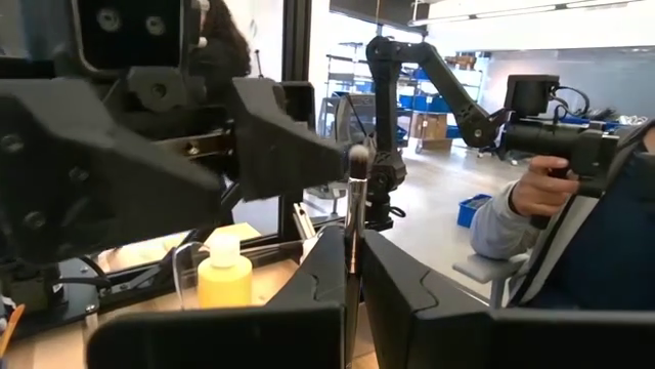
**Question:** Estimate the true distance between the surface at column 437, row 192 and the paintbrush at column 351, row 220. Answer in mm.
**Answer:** 4034 mm

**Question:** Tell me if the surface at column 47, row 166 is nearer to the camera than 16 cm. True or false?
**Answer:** true

